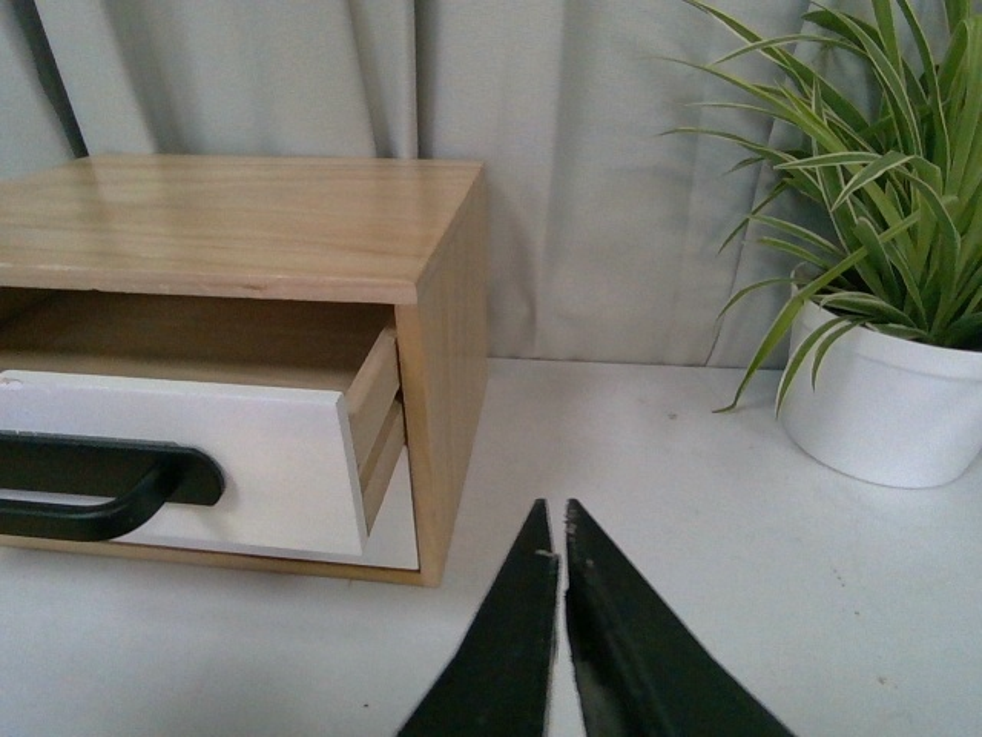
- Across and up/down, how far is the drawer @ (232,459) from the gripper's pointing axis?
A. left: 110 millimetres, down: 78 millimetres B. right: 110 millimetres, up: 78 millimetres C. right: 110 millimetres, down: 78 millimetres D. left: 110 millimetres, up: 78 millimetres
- A.
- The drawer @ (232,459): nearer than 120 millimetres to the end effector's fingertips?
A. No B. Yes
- A.
